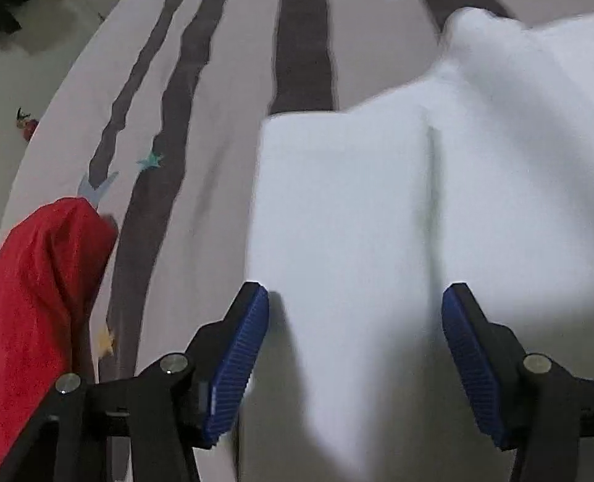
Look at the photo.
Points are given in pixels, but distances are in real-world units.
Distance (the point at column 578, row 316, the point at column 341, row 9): 21.4 centimeters
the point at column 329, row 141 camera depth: 14.0 centimeters
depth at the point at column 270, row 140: 15.3 centimeters
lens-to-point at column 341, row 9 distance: 20.5 centimeters
